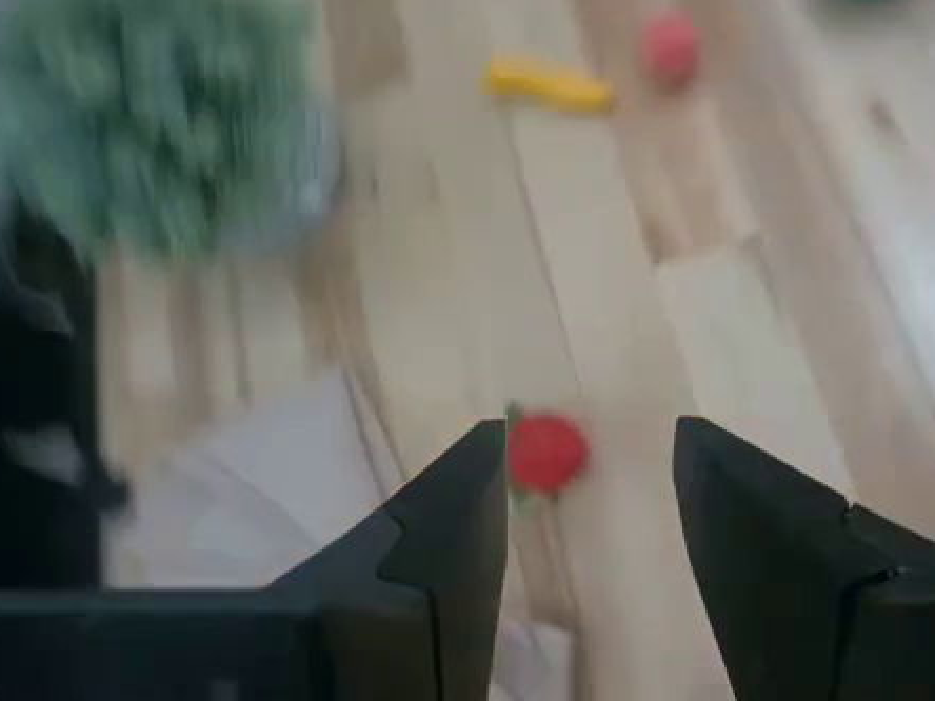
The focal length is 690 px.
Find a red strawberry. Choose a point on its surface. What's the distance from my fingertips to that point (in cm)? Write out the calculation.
Where the fingertips would meet: at (594, 444), depth ≈ 10.9 cm
Red strawberry: at (546, 445), depth ≈ 26.1 cm
Forward = object depth − fingertip depth = 26.1 − 10.9 = 15.2 cm
Right of the fingertips ≈ -0.3 cm
Down from the fingertips ≈ 2.6 cm
Total distance = √(forward² + right² + down²) = √(15.2² + (-0.3)² + 2.6²) = 15.4 cm
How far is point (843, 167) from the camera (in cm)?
26.8
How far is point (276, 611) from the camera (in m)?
0.04
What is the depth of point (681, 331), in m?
0.28
